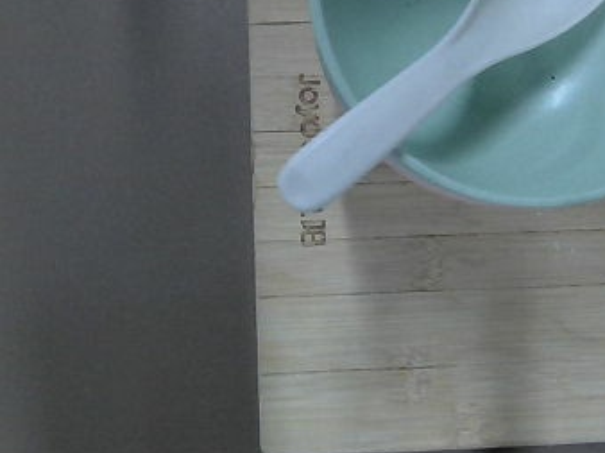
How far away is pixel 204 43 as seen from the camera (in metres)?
0.35

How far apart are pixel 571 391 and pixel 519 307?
0.04 metres

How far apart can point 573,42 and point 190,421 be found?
0.706 ft

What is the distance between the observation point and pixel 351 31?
253mm

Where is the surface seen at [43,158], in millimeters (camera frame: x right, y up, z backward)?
(-108, 29, -362)

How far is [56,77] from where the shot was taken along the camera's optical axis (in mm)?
361

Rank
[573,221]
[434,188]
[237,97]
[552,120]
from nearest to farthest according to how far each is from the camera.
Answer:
1. [434,188]
2. [552,120]
3. [573,221]
4. [237,97]

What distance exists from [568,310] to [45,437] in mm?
221

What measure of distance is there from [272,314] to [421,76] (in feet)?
0.45

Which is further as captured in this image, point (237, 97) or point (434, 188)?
point (237, 97)

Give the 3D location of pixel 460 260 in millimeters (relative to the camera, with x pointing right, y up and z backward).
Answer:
(64, -14, -334)

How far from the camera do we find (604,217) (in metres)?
0.33

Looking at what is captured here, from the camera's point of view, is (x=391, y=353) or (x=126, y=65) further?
(x=126, y=65)

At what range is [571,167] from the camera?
260 mm

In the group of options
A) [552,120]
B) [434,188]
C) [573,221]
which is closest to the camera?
[434,188]

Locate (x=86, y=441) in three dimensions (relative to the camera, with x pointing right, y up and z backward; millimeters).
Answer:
(-88, -88, -359)

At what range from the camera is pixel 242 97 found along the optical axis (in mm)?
354

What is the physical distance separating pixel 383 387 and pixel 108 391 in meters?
0.11

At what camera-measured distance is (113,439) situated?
35.8cm

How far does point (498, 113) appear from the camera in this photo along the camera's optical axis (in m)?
0.28

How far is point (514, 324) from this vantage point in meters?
0.33

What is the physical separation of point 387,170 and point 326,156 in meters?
0.11

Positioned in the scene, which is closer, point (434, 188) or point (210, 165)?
point (434, 188)
